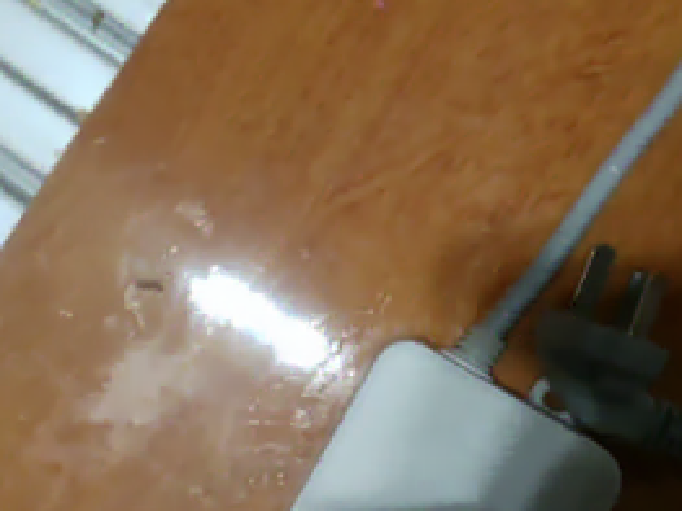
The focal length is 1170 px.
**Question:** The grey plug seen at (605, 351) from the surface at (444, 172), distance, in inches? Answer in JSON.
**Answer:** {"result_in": 2.7}

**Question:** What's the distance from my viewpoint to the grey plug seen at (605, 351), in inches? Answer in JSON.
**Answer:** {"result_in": 11.4}

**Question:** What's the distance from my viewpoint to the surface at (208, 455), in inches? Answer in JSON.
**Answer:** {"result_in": 12.6}

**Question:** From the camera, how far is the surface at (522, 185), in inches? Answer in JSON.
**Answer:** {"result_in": 12.7}

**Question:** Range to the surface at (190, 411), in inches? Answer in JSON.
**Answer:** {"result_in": 12.6}

